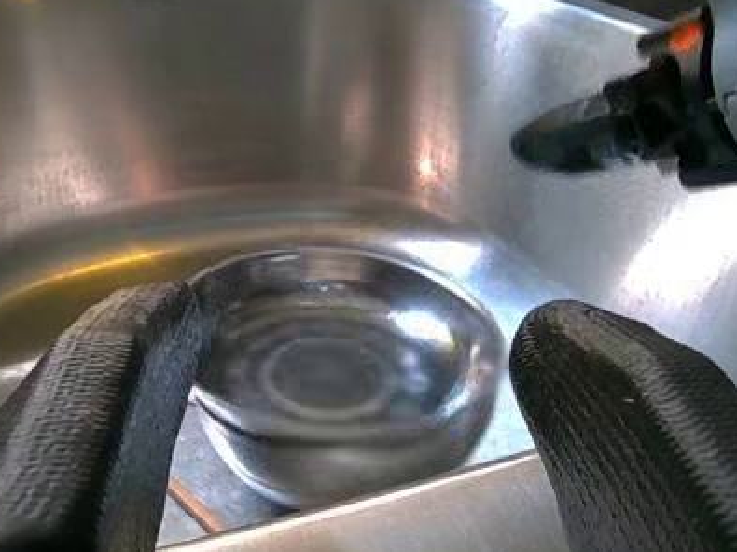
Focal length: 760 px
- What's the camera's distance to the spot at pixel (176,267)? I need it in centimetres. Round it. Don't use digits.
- Fifty-three centimetres.
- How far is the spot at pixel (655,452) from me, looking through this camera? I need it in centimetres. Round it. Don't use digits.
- Seven centimetres.
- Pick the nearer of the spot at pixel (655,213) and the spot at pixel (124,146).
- The spot at pixel (655,213).
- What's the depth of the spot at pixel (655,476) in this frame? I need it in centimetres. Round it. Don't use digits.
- Seven centimetres.
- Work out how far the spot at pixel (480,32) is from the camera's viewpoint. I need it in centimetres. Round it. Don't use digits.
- Fifty centimetres.
